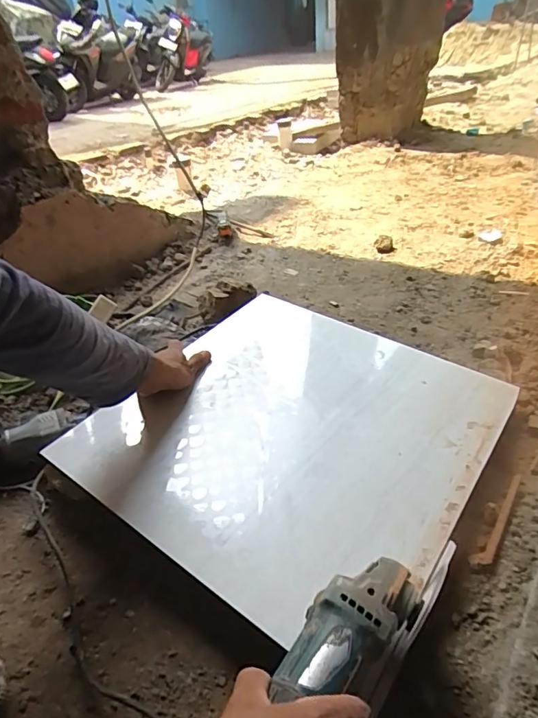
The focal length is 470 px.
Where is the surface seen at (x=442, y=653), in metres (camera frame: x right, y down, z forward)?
(0.175, 0.297, 0.473)

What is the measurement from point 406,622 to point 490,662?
11.1cm

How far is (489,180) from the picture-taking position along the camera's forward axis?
1.814m

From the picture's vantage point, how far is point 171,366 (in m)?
0.683

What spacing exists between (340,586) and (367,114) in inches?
103.21

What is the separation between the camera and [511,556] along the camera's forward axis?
538 mm

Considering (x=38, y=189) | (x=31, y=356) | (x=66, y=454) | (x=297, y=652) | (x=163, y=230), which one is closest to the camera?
(x=297, y=652)

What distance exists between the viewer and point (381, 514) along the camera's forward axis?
55.2 cm

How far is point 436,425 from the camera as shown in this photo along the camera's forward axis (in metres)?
0.660

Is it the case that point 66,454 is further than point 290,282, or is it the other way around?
point 290,282

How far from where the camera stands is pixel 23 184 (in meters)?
1.077

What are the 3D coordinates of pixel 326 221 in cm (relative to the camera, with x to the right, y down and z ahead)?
(19.4, -46.0, 157.5)

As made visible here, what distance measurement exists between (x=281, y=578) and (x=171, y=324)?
642 mm

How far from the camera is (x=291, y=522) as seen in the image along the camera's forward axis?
1.796 feet

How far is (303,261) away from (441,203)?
645 millimetres

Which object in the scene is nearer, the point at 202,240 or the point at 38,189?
the point at 38,189

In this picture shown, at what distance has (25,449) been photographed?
2.268 feet

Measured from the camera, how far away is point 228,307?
1010mm

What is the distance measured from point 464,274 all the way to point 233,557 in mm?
938

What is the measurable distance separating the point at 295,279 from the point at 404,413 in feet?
2.040

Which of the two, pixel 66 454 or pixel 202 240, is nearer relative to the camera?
pixel 66 454

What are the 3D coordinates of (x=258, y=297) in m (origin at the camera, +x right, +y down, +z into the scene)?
(-0.022, -0.125, 0.959)

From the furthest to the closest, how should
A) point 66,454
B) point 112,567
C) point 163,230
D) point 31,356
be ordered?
point 163,230 → point 66,454 → point 112,567 → point 31,356
